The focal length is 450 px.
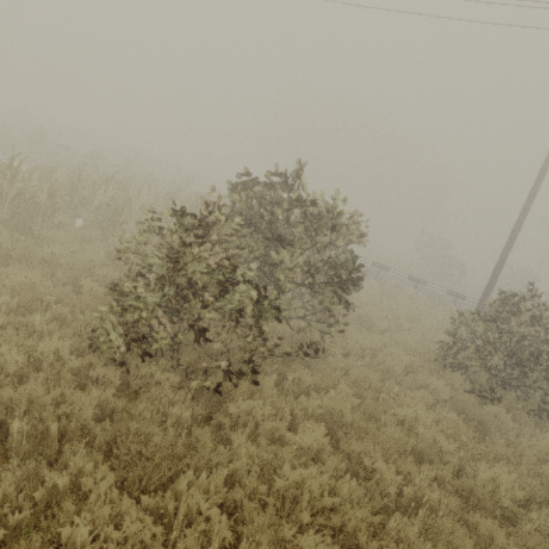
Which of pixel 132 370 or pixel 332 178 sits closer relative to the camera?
pixel 132 370

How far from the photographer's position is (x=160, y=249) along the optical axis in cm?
667

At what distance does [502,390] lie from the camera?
11748mm

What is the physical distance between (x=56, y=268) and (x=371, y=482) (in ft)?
23.0

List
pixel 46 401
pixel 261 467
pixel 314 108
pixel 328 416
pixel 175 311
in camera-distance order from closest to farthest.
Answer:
1. pixel 46 401
2. pixel 261 467
3. pixel 328 416
4. pixel 175 311
5. pixel 314 108

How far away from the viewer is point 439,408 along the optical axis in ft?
31.5

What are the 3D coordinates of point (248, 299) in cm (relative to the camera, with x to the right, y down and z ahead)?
(-39, 32, 647)

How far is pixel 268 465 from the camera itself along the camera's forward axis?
5475 millimetres

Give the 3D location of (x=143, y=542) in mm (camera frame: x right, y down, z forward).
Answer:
(-1121, 2231, 3979)

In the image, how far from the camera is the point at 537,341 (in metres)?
11.2

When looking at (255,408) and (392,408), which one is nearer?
(255,408)

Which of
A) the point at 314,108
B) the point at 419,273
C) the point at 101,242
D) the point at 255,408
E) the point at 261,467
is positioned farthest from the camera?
the point at 314,108

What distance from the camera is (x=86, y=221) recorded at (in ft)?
42.3

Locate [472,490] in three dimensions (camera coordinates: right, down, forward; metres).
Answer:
(2.88, 3.13, 7.29)

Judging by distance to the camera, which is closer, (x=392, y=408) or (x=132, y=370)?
(x=132, y=370)

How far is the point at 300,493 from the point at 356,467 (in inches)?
59.5

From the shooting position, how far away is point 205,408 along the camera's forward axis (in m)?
6.68
